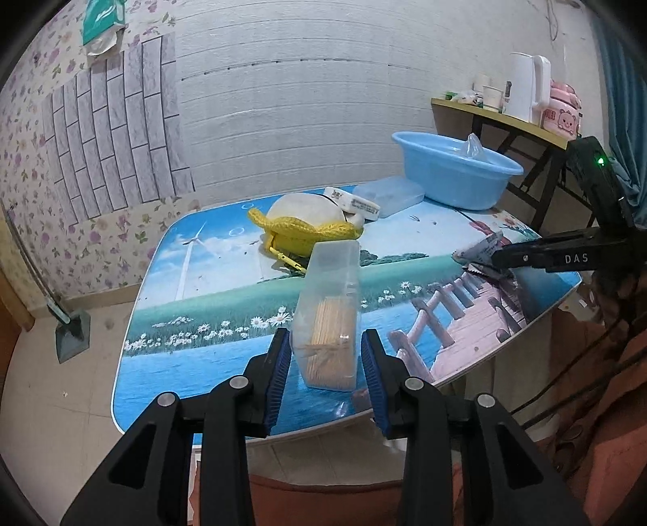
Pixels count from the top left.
> Check whether the distance from the camera to the spot at (508, 214) exceeds 84 cm.
No.
> Range to the spot at (362, 64)? In centimeters, please.
60.1
> For the spot at (278, 406) and the spot at (150, 371), which is farther from the camera?
spot at (150, 371)
> dist the spot at (362, 64) to the spot at (278, 406)? In centimeters, please.
90.7
